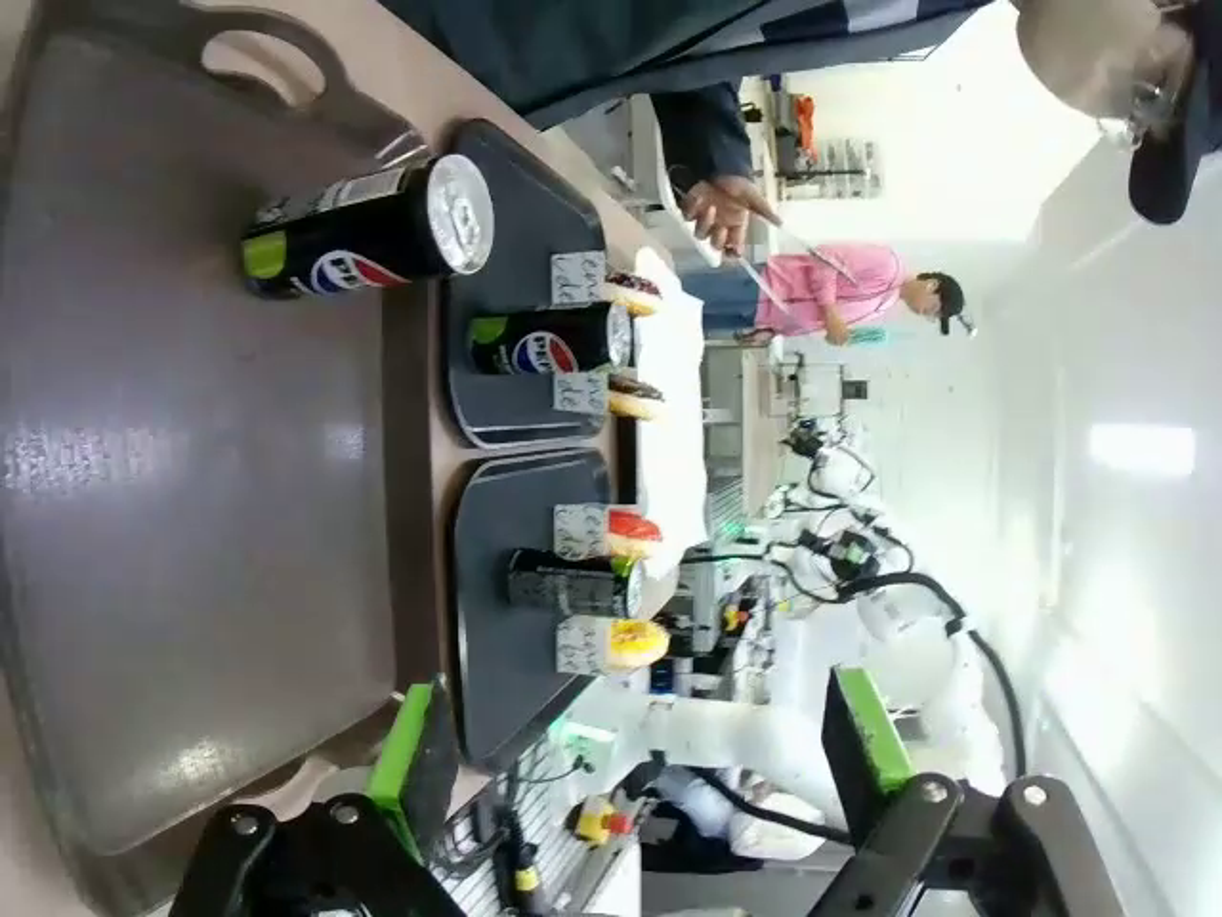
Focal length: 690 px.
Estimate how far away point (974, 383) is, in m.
3.844
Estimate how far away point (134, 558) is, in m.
0.243
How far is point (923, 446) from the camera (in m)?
3.999
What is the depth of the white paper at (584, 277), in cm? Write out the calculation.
True size ≈ 5.1 cm
Edge pixels: (552, 277), (604, 277)
Size in the image = 604 − 552 = 52 px
Distance from the camera = focal length × true size ÷ size in the image = 690 × 5.1 ÷ 52 = 67.7 cm
